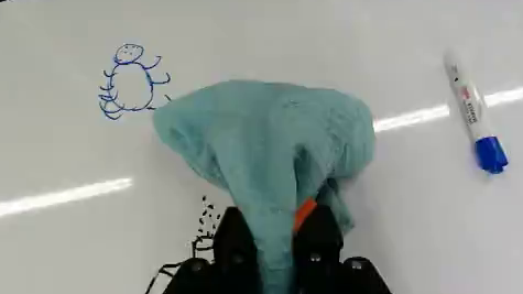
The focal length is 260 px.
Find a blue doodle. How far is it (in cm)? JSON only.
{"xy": [128, 54], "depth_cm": 28.9}
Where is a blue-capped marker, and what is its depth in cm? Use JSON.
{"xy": [492, 160], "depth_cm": 21.1}
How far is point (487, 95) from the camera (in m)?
0.248
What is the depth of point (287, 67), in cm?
27.2
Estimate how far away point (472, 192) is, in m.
0.216
